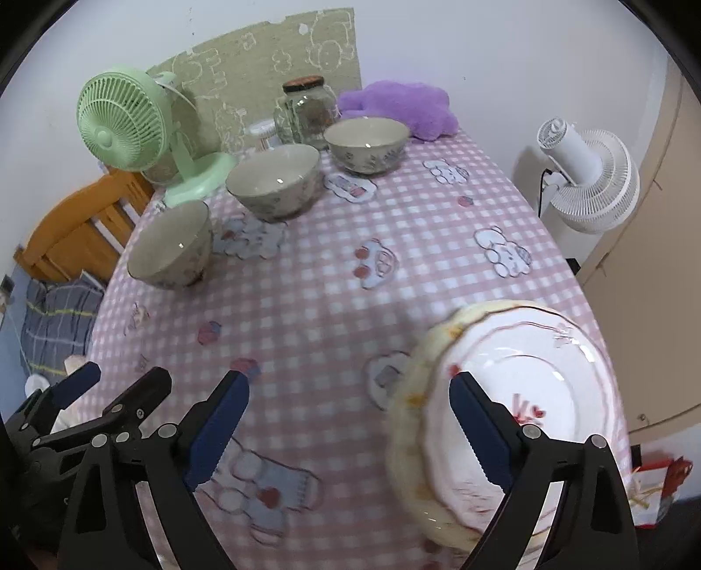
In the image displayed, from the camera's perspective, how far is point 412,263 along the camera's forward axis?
284 millimetres

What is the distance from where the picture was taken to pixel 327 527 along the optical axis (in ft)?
0.525

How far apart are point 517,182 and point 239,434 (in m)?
0.871

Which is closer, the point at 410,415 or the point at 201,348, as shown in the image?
the point at 410,415

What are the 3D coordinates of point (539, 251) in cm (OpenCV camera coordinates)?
(24.0, -6.2, 27.4)

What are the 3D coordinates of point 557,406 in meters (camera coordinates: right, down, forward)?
(0.172, 0.087, 0.160)

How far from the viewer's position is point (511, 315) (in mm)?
183

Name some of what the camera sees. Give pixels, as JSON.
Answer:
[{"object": "white floor fan", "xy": [587, 180]}]

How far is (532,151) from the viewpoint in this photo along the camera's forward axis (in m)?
0.534

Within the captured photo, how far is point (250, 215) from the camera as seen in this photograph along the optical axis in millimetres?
363

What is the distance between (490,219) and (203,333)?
0.378 metres

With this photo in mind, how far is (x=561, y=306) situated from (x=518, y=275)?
0.212ft

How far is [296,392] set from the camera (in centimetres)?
22.5

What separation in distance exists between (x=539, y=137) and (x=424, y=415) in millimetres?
618

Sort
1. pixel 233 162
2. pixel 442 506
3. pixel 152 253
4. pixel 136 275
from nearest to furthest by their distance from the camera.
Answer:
1. pixel 442 506
2. pixel 136 275
3. pixel 152 253
4. pixel 233 162

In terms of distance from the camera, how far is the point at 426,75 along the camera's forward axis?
39.4cm

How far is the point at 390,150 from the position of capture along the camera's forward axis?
31.1 centimetres

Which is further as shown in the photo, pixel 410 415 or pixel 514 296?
pixel 514 296
